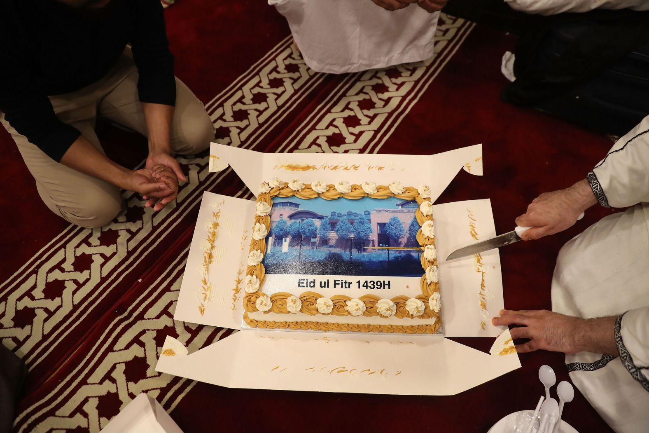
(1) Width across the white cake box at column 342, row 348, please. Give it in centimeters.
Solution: 74.1 centimeters.
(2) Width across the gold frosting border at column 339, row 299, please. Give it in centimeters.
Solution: 40.2 centimeters.
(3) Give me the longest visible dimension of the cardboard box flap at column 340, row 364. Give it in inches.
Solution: 31.1 inches.
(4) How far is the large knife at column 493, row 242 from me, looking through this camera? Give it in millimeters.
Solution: 1060 millimeters.
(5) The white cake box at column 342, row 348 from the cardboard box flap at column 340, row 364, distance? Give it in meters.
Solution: 0.034 meters.
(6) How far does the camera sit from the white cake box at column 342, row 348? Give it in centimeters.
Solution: 107.3 centimeters.
